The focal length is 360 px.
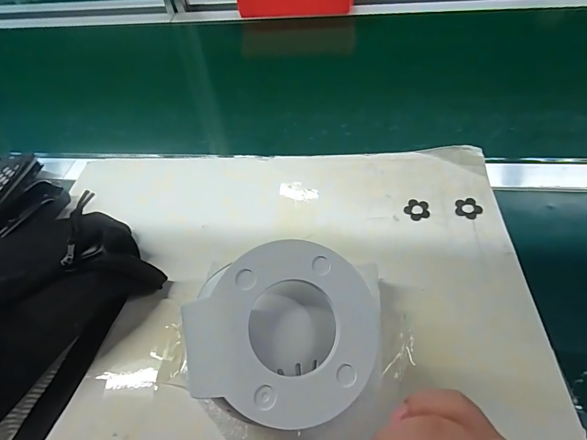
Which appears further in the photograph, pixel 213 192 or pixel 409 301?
pixel 213 192

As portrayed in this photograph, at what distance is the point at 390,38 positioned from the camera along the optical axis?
678 millimetres

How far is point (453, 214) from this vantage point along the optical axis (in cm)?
38.3

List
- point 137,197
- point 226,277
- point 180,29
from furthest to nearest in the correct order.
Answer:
point 180,29 → point 137,197 → point 226,277

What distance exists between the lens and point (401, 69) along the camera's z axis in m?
0.688

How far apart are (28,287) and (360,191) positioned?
33.0 centimetres

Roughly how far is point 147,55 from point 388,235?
0.627m

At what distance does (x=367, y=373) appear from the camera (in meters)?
0.195

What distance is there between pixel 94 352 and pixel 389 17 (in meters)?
0.697

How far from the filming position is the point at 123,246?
35.7cm

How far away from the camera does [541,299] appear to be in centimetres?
32.4

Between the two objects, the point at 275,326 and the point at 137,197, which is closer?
the point at 275,326

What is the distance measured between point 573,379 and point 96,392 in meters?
0.379

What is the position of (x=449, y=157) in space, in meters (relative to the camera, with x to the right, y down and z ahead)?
(0.181, -0.073, 0.419)

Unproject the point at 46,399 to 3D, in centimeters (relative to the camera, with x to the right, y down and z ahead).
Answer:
(-20.3, 14.6, 30.8)

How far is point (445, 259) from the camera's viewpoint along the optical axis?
0.350 metres

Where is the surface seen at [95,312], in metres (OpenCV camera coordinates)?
(-0.181, 0.084, 0.338)

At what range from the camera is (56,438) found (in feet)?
0.951

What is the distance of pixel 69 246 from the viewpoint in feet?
1.064

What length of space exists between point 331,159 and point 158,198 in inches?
8.28

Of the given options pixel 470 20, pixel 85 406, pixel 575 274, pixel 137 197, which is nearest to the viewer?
pixel 85 406

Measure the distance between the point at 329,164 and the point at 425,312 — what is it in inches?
7.95
